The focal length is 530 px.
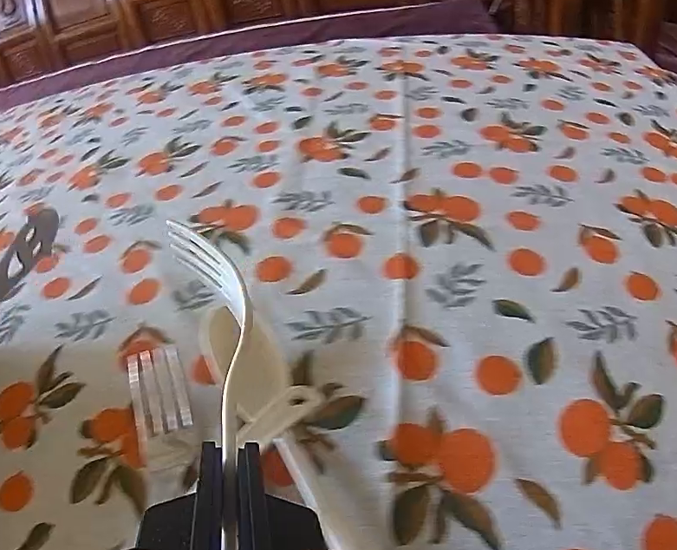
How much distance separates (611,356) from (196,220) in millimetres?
261

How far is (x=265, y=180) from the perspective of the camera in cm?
37.0

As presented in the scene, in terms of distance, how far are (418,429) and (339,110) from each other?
309 millimetres

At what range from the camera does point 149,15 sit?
119.1 cm

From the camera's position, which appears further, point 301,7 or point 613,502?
point 301,7

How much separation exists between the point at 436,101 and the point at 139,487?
1.231ft

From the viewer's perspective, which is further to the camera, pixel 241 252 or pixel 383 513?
pixel 241 252

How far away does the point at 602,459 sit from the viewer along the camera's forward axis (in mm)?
188

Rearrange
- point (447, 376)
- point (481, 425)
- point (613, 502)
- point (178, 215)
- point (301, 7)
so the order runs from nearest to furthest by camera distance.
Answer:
1. point (613, 502)
2. point (481, 425)
3. point (447, 376)
4. point (178, 215)
5. point (301, 7)

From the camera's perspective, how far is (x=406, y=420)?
21.4 cm

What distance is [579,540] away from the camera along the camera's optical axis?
164mm

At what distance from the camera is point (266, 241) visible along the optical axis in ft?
1.037

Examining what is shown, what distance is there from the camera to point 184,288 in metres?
0.293

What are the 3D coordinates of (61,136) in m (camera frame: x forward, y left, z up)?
(0.522, 0.298, 0.161)

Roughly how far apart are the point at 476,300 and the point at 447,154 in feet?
0.472

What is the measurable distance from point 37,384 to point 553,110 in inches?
16.81

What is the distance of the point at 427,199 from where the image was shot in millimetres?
329

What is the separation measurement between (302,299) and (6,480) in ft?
0.573

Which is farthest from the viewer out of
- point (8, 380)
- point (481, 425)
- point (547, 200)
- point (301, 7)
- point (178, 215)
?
point (301, 7)

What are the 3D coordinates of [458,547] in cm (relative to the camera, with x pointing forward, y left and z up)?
(17.0, -4.7, -9.4)

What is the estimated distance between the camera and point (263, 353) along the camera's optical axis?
0.227 metres

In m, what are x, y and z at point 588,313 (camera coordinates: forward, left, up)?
(0.246, -0.126, -0.016)

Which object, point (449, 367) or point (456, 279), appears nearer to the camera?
point (449, 367)
